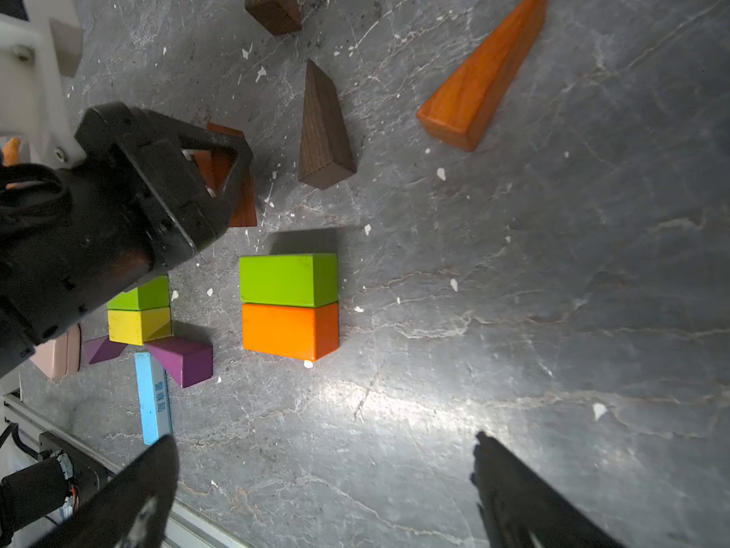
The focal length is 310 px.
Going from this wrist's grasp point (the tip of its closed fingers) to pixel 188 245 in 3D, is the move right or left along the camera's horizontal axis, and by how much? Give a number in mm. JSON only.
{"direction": "left", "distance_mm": 70}

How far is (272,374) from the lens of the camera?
22.9 cm

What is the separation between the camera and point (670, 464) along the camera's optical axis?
142mm

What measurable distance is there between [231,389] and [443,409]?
17.4 cm

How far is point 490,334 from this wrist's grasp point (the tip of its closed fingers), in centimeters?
10.6

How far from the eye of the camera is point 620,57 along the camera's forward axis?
0.143 metres

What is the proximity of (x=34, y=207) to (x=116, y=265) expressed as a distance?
34 millimetres

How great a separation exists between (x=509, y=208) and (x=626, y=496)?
129mm

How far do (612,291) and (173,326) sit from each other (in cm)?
32.4

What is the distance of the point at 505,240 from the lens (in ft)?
0.533

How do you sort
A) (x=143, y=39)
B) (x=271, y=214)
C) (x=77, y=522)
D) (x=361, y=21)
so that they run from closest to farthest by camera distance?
(x=77, y=522) < (x=361, y=21) < (x=271, y=214) < (x=143, y=39)

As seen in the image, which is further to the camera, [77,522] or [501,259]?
[501,259]

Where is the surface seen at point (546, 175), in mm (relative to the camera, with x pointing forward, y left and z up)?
(154, -84, 43)

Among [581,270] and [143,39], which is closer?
[581,270]

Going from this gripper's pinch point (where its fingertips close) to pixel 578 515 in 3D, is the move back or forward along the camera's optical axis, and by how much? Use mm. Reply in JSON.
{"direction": "back", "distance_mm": 26}

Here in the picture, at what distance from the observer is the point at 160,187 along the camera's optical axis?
0.406ft

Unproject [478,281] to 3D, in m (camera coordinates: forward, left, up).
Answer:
(0.168, -0.058, -0.004)

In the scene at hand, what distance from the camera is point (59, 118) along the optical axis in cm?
11.7

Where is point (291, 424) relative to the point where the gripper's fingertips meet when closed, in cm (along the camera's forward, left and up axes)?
(12.9, 4.5, -5.3)

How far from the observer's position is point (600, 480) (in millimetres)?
151

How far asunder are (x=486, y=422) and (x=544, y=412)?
2.7 centimetres

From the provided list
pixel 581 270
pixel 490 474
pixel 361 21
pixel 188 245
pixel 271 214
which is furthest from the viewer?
pixel 271 214

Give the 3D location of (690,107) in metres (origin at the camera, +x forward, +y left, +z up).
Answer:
(0.135, -0.125, 0.061)

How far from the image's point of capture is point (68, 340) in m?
0.352

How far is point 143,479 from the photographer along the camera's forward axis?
0.232 feet

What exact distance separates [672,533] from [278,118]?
29.0 cm
